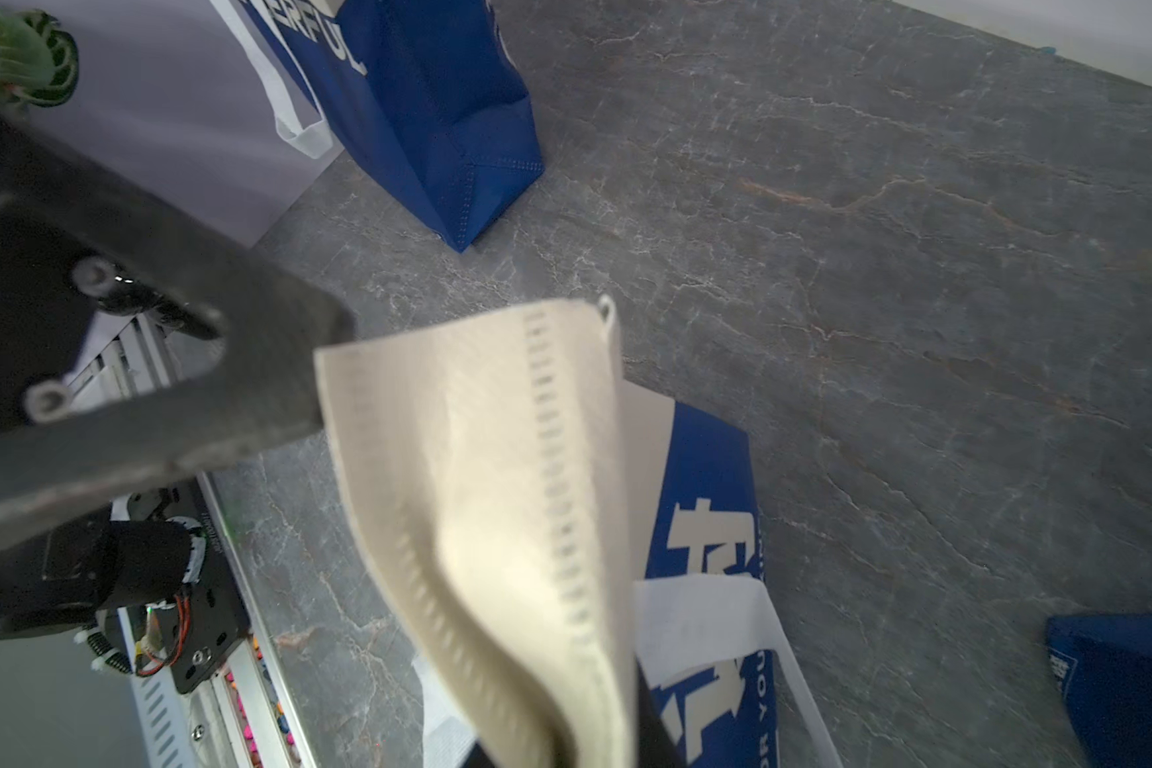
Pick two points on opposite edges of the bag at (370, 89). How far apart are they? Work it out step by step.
Physical size ≈ 18.6 cm
Edge pixels: (281, 137), (494, 23)
Size in the image = √((494 - 281)² + (137 - 23)²) = 242 px
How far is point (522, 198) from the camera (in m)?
0.417
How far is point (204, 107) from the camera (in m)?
0.465
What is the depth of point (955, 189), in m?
0.303
